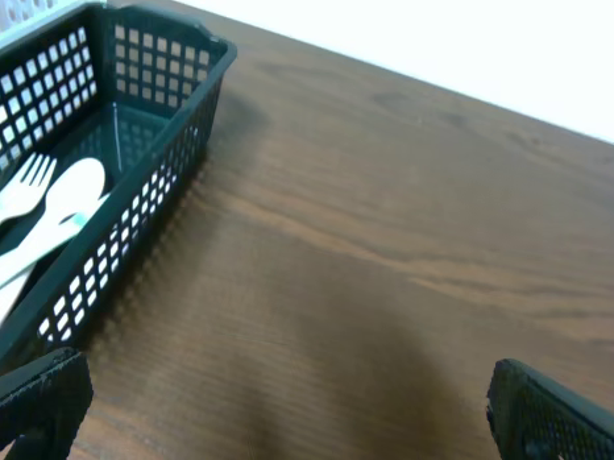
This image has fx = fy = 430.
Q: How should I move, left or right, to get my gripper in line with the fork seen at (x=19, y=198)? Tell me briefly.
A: Left!
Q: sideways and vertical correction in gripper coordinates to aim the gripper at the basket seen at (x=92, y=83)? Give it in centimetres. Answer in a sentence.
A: It's 16.4 cm to the left and 3.6 cm up.
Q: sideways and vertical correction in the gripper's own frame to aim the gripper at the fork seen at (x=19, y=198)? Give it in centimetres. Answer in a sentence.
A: To line the gripper up with the fork seen at (x=19, y=198) in its own frame, it should move 18.0 cm to the left and 2.7 cm down.
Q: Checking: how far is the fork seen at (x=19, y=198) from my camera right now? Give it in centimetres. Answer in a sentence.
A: I'd say 28.4 cm.
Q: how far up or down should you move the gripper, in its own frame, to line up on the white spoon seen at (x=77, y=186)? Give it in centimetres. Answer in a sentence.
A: Go 2.4 cm down.
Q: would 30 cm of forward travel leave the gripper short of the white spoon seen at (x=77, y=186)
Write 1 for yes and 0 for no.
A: 0
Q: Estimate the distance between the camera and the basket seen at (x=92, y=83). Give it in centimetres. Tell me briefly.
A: About 35.7 cm from the camera.
